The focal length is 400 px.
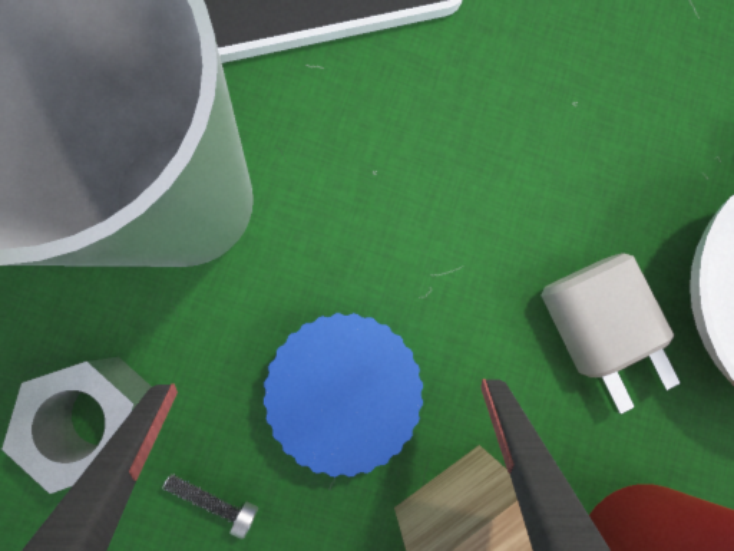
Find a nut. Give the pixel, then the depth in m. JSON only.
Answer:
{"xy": [52, 425], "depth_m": 0.147}

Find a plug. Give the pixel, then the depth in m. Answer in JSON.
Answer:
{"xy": [611, 325], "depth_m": 0.156}

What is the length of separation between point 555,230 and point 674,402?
8.9 cm

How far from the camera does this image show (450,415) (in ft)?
0.545

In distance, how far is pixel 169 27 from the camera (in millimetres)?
108

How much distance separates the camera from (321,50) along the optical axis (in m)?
0.181

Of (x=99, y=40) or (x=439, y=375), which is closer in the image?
(x=99, y=40)

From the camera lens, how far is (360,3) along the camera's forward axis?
176 mm

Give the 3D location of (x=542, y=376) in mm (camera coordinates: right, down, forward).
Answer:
(75, 43, 170)

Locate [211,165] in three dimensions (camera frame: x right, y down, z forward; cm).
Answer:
(-3.7, -2.6, 9.4)

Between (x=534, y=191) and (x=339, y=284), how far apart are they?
0.317ft

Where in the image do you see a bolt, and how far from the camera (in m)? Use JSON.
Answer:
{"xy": [212, 504], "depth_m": 0.149}

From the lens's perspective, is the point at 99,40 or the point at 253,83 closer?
the point at 99,40

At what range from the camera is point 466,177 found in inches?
7.03

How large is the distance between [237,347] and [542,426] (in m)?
0.131

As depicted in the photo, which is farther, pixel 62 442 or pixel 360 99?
pixel 360 99

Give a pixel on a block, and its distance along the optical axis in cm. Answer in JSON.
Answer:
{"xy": [465, 510], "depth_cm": 13.1}

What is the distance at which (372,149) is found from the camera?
0.582 ft

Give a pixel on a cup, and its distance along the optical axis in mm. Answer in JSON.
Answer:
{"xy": [115, 135], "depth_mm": 152}

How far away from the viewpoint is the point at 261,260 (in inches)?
6.64

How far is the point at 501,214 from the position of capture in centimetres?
17.8

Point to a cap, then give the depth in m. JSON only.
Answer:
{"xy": [343, 395], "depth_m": 0.150}

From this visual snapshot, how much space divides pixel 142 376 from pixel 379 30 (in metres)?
0.181
